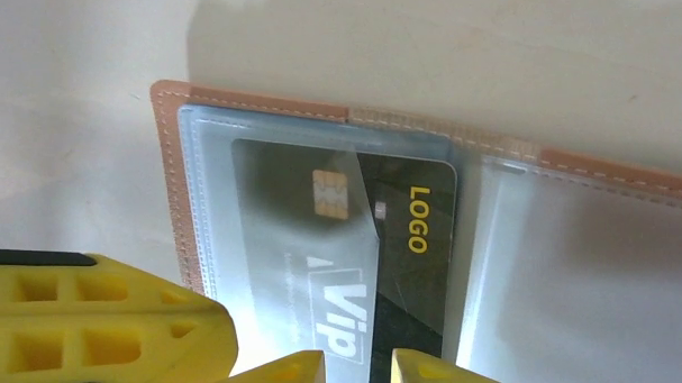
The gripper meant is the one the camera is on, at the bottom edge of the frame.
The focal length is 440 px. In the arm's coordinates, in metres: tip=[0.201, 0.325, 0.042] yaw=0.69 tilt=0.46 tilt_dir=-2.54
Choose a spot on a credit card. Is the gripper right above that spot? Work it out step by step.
Credit card: pixel (348, 230)
Spot straight below the gripper: (388, 329)
Offset right in the image: about -0.009 m
Offset up in the image: about 0.025 m
Image right, in the arm's axes = (cos(yaw), sin(yaw)) = (cos(0.69), sin(0.69)) = (0.771, 0.637)
Image up, in the arm's axes = (-sin(yaw), cos(yaw)) = (-0.637, 0.771)
Move = offset right * image right + offset up * image up = -0.009 * (0.771, 0.637) + 0.025 * (-0.637, 0.771) = (-0.023, 0.014) m
New position = tip + move = (0.201, 0.325) + (-0.023, 0.014) = (0.178, 0.339) m
Length of the move = sqrt((-0.023)^2 + 0.014^2) = 0.027 m
Lined up (within 0.02 m)? 0.027 >= 0.02, so no
